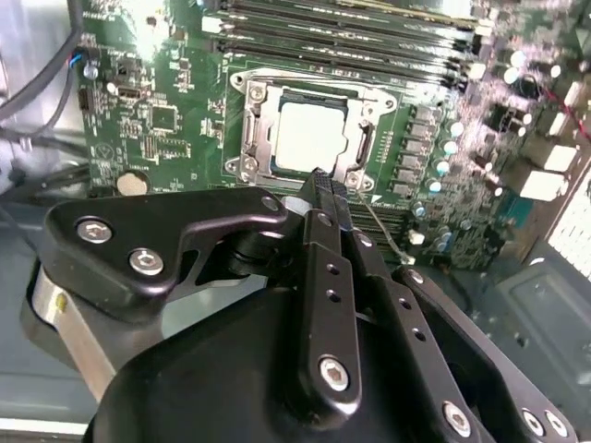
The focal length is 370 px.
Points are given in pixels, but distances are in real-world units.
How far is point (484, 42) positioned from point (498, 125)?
56mm

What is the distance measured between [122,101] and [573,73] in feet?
0.890

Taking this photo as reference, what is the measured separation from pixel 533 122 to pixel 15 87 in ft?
1.096

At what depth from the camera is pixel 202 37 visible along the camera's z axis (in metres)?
0.208

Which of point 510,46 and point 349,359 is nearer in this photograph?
point 349,359

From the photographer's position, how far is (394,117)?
232mm

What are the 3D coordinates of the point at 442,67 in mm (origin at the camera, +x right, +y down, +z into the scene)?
(88, -90, 215)

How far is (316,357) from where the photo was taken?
0.063m

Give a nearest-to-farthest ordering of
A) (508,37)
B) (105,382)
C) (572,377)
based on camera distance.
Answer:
(105,382), (572,377), (508,37)

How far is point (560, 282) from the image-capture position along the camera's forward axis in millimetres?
216

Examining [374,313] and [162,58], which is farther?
[162,58]

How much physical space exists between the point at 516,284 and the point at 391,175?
0.106 m

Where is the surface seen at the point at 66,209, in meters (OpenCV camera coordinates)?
(-0.045, -0.002, 0.073)

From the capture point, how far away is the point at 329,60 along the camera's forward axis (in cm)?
21.3

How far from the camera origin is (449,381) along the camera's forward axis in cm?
7.2

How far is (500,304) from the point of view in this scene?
0.233m

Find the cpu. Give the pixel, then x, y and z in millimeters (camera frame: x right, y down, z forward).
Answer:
(311, 137), at (11, -52, 230)

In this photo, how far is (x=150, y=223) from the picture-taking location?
8.0 centimetres
